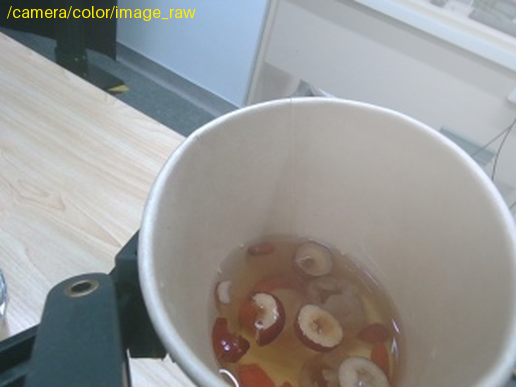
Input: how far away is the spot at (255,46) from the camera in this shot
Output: 1478 millimetres
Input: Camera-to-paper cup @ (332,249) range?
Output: 135 millimetres
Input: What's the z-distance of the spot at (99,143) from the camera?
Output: 436 millimetres
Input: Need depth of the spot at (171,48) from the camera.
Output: 1687 millimetres
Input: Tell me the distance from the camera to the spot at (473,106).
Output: 1184 millimetres
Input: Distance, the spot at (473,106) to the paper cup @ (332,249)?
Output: 1318 millimetres
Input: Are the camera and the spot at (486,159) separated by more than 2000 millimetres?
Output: no
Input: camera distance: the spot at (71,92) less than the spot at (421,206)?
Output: no
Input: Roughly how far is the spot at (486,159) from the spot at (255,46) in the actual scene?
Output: 1013 millimetres
